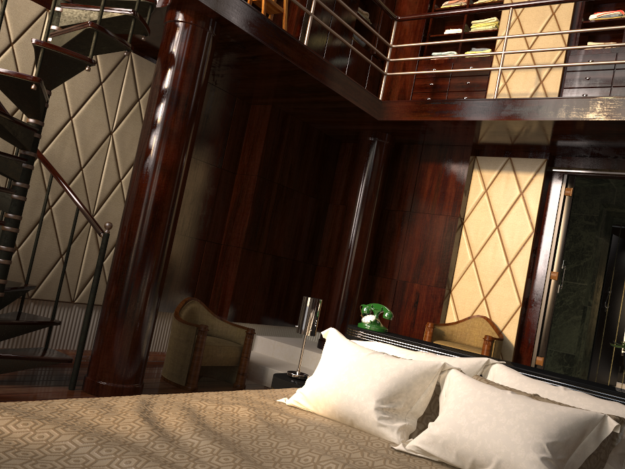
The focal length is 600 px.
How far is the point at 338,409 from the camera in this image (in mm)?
1996

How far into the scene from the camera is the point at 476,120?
4302 mm

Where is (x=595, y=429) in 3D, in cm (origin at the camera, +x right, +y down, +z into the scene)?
(81, 56, 169)

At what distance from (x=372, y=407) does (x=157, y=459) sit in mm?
796

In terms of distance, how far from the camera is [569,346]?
19.2 feet

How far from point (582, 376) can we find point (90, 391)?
4.82 meters

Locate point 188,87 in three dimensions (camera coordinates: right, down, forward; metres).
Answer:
(-0.70, -0.83, 3.40)

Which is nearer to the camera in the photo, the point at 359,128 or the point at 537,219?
the point at 537,219

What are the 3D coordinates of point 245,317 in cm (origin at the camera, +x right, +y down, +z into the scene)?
(-56, 70, 501)

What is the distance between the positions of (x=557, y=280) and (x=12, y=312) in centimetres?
384

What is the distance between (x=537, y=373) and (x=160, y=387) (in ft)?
7.67

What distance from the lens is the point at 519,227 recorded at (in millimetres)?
4733

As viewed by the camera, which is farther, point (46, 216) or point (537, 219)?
point (537, 219)

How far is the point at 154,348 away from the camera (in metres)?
4.62

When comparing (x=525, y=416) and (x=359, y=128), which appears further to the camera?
(x=359, y=128)

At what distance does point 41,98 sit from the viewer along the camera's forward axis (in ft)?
9.62

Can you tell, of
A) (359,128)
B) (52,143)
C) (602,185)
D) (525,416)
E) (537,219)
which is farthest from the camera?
(602,185)

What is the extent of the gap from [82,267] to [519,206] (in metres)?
3.32

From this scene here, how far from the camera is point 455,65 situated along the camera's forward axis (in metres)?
5.40

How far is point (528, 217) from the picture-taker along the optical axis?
4708 mm

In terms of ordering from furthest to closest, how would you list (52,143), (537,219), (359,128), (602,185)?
(602,185) → (359,128) → (537,219) → (52,143)

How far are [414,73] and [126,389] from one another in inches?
125

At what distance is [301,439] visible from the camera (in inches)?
68.8
